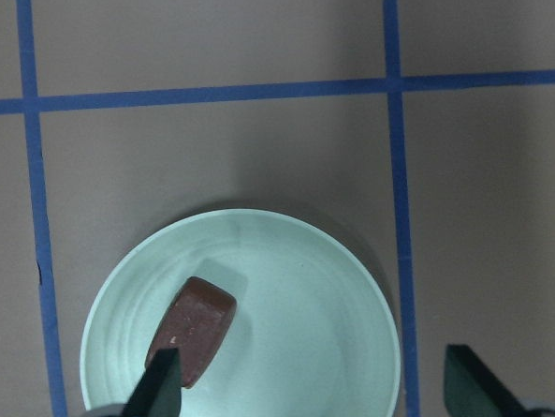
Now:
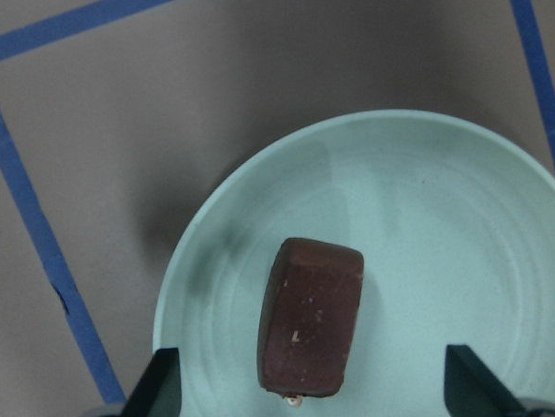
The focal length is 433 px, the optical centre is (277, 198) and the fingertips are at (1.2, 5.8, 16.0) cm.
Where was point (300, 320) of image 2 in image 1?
[179, 330]
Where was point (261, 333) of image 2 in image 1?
[155, 333]
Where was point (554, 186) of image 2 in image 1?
[378, 293]
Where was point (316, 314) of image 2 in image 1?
[190, 329]
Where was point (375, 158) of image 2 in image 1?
[272, 241]
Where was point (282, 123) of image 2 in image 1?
[219, 200]
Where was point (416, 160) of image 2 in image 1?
[300, 250]
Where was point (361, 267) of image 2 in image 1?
[234, 310]
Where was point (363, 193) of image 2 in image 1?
[259, 261]
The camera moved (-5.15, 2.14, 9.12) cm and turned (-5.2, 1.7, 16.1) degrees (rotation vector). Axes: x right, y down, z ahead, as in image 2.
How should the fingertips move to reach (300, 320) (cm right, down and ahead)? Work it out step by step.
In image 1: (179, 330)
Lens distortion: small
With the camera's turn undone = (179, 330) rotated by (5.2, -1.7, -16.1) degrees = (203, 312)
Disparity in x = 203 - 300 = -97 px
Pixels from centre = 203 - 277 = -74 px
Depth = (focal length · move right - pixels from centre · move ahead) / disparity = (433 · (-5.15) - (-74) · 9.12) / (-97) = (-2229.95 - (-674.88)) / (-97) = -1555.07 / (-97) = 16.0 cm
Right of the camera = (x - centre x) · depth / focal length = (300 - 277) · 16.0 / 433 = 0.8 cm
Down from the camera = (y - centre y) · depth / focal length = (320 - 198) · 16.0 / 433 = 4.5 cm
Offset = (right, down, depth) - fingertips = (0.8, 4.5, 16.0) - (1.2, 5.8, 16.0) = (-0.4, -1.3, 0.0) cm
Would closing now pinch that exact spot? maybe
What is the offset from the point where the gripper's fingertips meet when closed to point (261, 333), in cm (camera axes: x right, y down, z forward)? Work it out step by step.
In image 1: (155, 333)
Lens distortion: small
With the camera's turn undone = (155, 333) rotated by (5.2, -1.7, -16.1) degrees = (181, 322)
Disparity in x = 181 - 261 = -80 px
Pixels from centre = 181 - 277 = -96 px
Depth = (focal length · move right - pixels from centre · move ahead) / disparity = (433 · (-5.15) - (-96) · 9.12) / (-80) = (-2229.95 - (-875.52)) / (-80) = -1354.43 / (-80) = 16.9 cm
Right of the camera = (x - centre x) · depth / focal length = (261 - 277) · 16.9 / 433 = -0.6 cm
Down from the camera = (y - centre y) · depth / focal length = (333 - 198) · 16.9 / 433 = 5.3 cm
Offset = (right, down, depth) - fingertips = (-0.6, 5.3, 16.9) - (1.2, 5.8, 16.0) = (-1.8, -0.5, 0.9) cm
Would closing now pinch that exact spot? maybe
